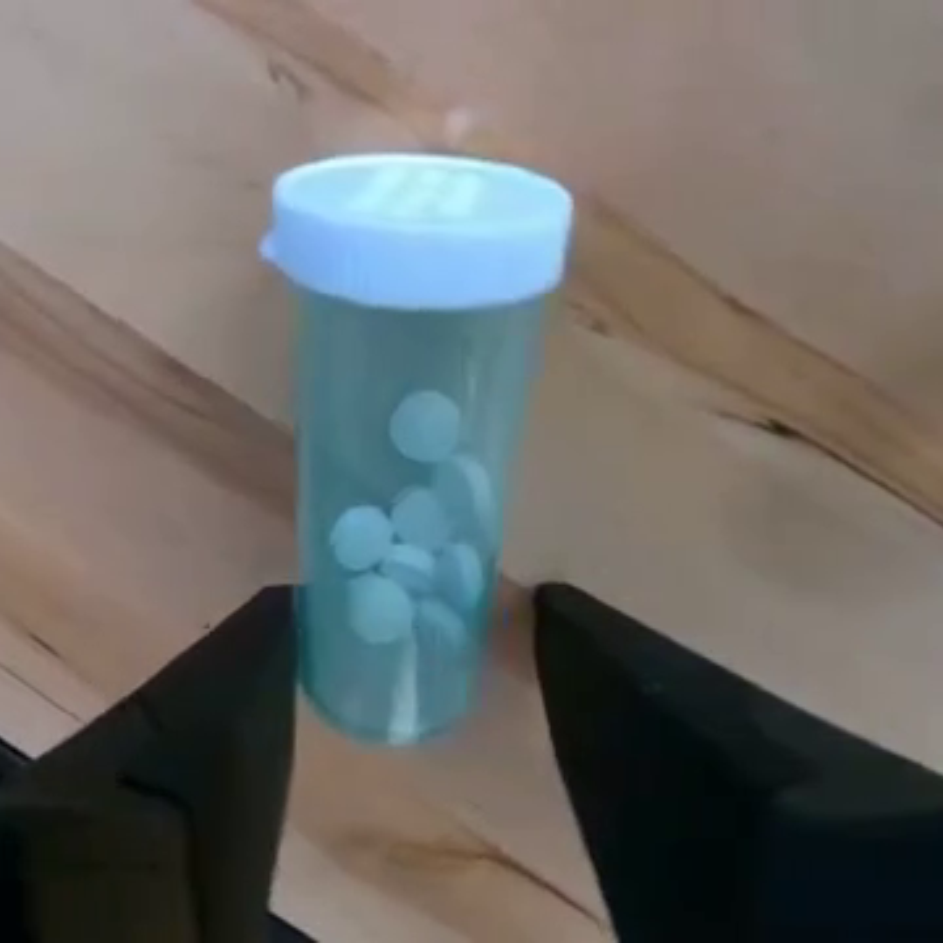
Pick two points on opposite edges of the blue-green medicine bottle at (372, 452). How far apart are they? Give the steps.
True size ≈ 6.7 cm
Endpoints: (319, 712), (433, 155)
Size in the image = √((433 - 319)² + (712 - 155)²) = 569 px
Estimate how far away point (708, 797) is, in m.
0.066
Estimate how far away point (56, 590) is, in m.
0.133
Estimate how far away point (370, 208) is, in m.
0.075
